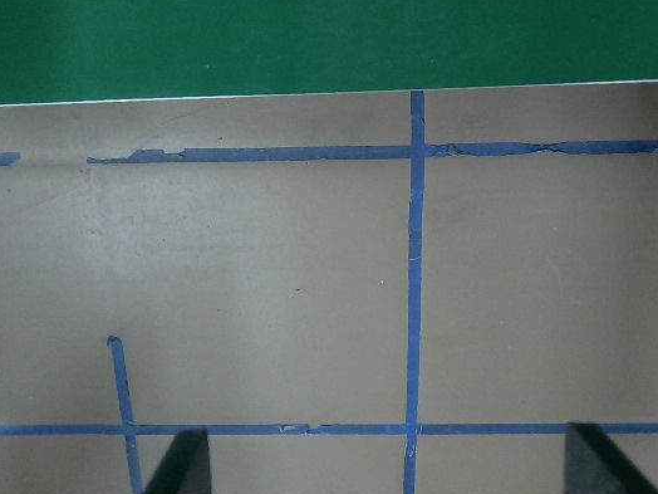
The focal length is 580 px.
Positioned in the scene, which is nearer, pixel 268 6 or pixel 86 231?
pixel 268 6

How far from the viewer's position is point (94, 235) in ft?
1.515

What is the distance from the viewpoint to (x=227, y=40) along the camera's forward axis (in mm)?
343

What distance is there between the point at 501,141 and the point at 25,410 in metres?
0.457

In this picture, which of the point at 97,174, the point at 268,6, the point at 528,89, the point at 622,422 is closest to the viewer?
the point at 268,6

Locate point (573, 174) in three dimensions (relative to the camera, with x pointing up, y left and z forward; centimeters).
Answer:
(5.4, -18.3, 42.7)

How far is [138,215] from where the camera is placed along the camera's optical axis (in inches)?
17.90

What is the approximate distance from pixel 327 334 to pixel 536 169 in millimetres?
210

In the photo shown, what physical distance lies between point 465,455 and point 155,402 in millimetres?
271

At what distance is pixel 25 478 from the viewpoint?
1.765 feet

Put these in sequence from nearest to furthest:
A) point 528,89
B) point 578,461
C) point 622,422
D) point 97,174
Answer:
point 578,461 < point 528,89 < point 97,174 < point 622,422

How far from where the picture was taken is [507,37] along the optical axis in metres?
0.333

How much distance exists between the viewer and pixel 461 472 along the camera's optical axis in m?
0.513

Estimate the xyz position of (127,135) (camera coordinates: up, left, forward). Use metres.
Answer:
(0.084, 0.151, 0.435)

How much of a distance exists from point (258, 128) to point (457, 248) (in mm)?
178

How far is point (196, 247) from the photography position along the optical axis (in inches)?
18.12

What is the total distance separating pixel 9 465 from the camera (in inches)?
21.04

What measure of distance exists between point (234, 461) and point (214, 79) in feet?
1.106

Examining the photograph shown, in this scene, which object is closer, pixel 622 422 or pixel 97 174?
pixel 97 174

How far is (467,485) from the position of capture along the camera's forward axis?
517 millimetres

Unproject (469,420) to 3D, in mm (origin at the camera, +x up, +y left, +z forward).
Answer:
(-147, -119, 497)

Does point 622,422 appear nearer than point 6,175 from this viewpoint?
No

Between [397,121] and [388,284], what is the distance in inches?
5.07
